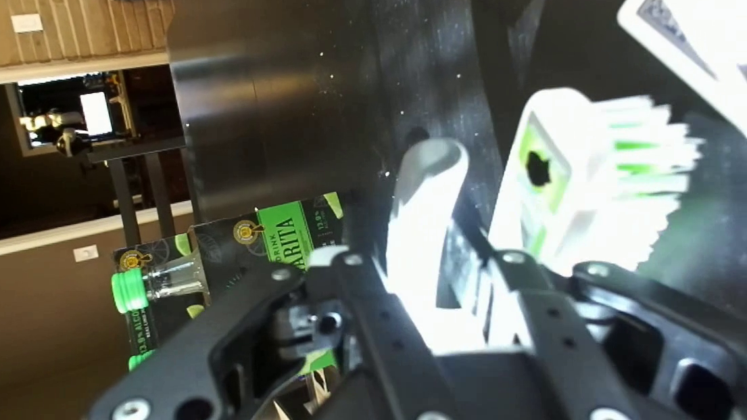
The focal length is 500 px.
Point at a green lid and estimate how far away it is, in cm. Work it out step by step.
Pixel: (126, 282)
Opposite edges: (124, 272), (133, 309)
Apparent size = sqrt((133 - 124)**2 + (309 - 272)**2) = 38 px
Actual size ~ 2.4 cm
Depth = focal length * actual size / apparent size = 500 * 2.4 / 38 = 31.6 cm
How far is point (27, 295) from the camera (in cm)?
244.3
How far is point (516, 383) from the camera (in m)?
0.088
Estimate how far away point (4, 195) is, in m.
4.593
